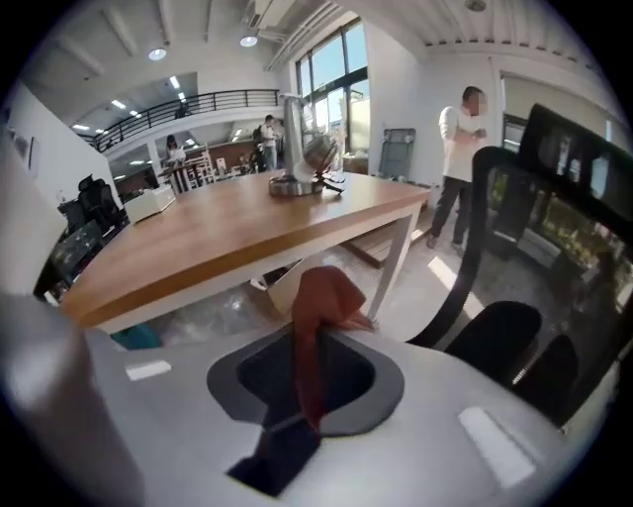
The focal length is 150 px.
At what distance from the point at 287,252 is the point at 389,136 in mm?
3466

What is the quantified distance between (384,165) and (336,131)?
7.081 feet

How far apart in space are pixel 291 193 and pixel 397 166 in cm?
309.0

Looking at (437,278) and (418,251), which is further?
(418,251)

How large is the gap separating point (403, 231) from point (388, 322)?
69.3 cm

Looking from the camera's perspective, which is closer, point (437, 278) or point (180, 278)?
point (180, 278)

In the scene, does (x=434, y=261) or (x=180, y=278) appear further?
(x=434, y=261)

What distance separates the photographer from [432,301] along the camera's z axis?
93.0 cm

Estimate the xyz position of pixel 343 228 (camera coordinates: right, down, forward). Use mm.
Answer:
(57, -39, 272)

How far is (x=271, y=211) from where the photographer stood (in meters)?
0.294

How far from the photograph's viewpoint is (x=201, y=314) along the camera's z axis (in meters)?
0.894

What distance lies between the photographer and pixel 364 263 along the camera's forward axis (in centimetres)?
126.2

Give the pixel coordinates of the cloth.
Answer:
(321, 298)

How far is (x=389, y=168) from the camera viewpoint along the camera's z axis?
2.629 metres

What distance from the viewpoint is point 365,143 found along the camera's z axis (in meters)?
3.226

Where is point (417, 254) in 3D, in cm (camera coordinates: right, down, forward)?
(109.5, 6.0, 137.4)

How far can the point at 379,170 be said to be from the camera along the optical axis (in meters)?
2.852

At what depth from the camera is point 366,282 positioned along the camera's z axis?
3.584ft
